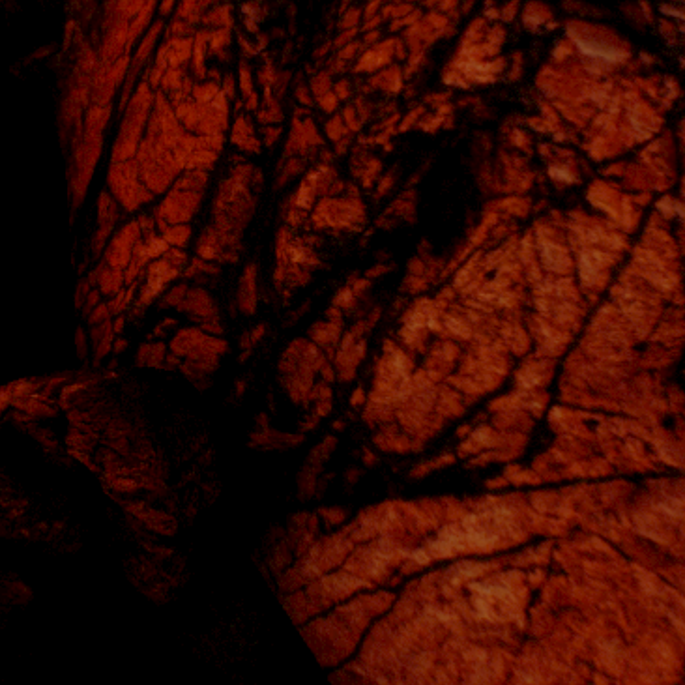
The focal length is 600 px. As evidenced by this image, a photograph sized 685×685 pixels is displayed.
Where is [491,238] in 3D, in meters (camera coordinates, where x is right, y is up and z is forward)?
(2.07, 1.55, 8.97)

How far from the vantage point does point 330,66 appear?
9.15 metres

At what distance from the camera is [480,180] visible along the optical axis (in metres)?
8.72

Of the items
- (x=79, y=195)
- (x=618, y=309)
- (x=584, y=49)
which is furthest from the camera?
(x=79, y=195)

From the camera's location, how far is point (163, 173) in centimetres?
1028

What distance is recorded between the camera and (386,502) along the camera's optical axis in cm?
1112

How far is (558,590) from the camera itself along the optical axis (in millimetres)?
10223

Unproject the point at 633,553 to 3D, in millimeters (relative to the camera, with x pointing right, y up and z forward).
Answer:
(3923, -2806, 9851)

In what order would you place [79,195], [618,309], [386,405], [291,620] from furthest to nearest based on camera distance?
[79,195] > [291,620] > [386,405] > [618,309]

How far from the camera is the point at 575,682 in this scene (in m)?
10.2

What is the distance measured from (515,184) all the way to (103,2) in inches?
429

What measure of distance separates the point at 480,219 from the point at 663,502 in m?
4.73

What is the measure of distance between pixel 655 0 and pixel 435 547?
864cm

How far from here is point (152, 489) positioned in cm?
949

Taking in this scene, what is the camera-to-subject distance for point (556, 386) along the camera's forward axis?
9.82 meters

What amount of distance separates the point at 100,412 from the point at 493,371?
612 cm

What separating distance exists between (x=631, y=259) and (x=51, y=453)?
933 cm

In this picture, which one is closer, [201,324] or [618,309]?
[618,309]

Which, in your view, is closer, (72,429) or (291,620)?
(72,429)

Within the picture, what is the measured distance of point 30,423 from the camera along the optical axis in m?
9.35

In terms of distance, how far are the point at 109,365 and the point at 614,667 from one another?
900 centimetres

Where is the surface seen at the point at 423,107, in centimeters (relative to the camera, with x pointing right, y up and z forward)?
(113, 337, 841)
